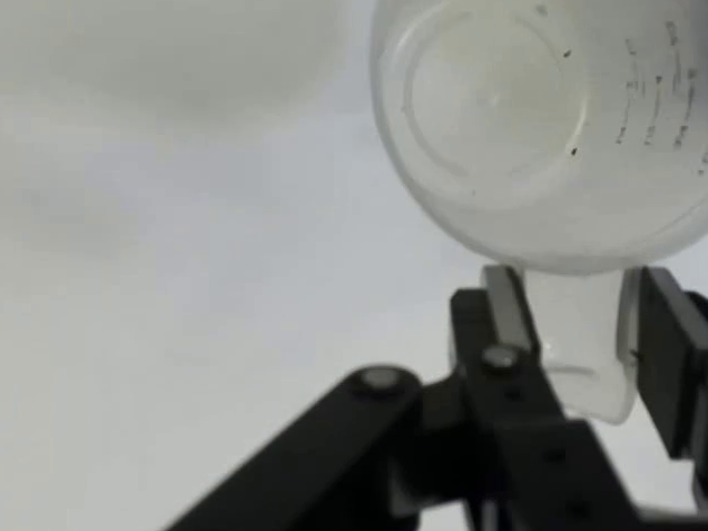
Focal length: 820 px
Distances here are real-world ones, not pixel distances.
The segment joining the spot at (56, 470) and the spot at (382, 283) has a length of 6.0 inches.
In the real scene, the spot at (544, 508) and the spot at (81, 390) are separated by 11.0 inches, point to point.
The direct distance between the spot at (206, 273) and the spot at (234, 499) works out to 9.1 inches.
The depth of the spot at (234, 499) is 3.9 inches.
Relative to the camera, the spot at (382, 283) sits at a depth of 13.0 inches.
